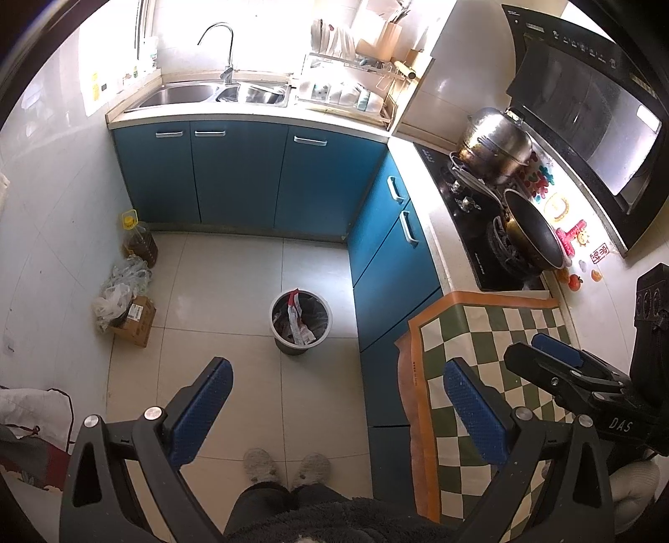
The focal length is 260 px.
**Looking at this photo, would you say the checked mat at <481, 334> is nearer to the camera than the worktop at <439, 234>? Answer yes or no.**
Yes.

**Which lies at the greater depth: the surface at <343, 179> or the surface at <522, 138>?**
surface at <343, 179>

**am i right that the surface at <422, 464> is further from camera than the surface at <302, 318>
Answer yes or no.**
No.

